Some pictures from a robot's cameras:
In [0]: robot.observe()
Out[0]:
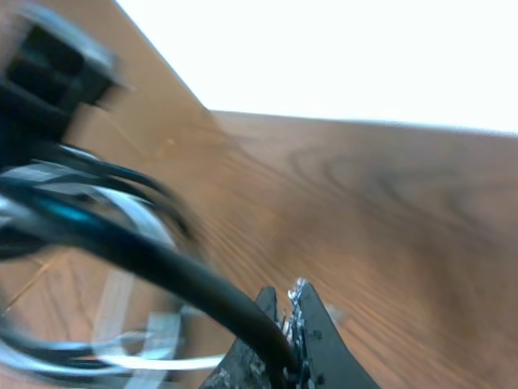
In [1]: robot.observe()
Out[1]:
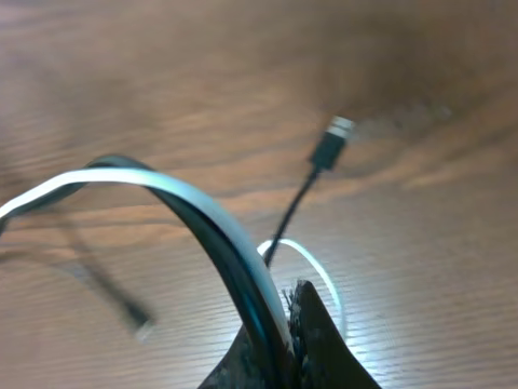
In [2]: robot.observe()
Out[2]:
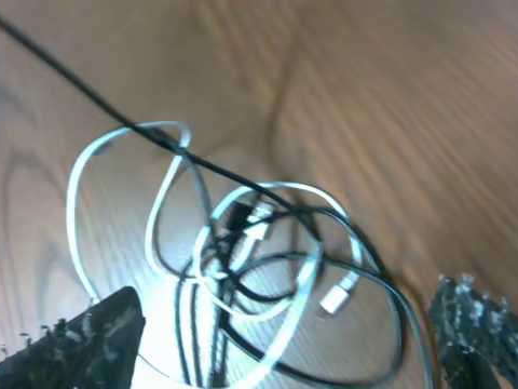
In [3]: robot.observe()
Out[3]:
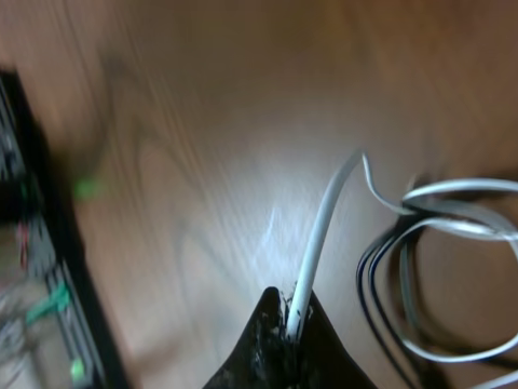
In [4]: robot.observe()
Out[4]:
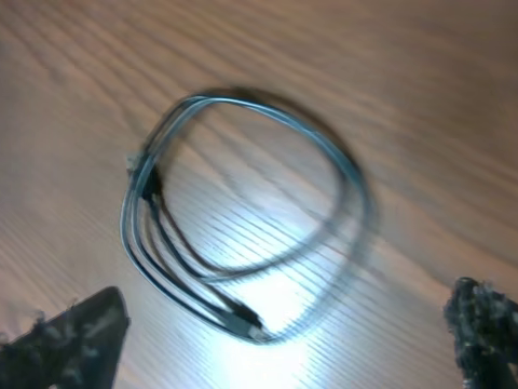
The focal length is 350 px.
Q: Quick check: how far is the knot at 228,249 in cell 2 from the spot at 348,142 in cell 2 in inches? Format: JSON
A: {"answer_in": 4.6}
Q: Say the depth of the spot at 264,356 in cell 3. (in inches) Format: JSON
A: {"answer_in": 2.6}
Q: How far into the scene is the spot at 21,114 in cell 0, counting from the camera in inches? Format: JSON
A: {"answer_in": 8.1}
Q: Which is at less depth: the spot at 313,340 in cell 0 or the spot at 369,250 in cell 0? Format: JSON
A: {"answer": "spot at 313,340 in cell 0"}
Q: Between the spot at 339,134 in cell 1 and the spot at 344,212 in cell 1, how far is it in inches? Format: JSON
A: {"answer_in": 2.1}
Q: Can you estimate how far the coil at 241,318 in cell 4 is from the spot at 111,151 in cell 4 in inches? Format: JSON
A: {"answer_in": 5.9}
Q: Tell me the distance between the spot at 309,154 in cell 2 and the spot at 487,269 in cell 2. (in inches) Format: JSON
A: {"answer_in": 5.4}
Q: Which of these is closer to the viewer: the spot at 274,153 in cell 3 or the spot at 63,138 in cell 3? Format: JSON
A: {"answer": "spot at 274,153 in cell 3"}
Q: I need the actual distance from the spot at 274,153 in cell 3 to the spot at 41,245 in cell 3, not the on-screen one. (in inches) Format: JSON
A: {"answer_in": 12.7}
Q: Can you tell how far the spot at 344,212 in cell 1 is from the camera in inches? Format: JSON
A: {"answer_in": 9.4}
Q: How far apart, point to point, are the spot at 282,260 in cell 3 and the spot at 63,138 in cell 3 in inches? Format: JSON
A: {"answer_in": 13.3}
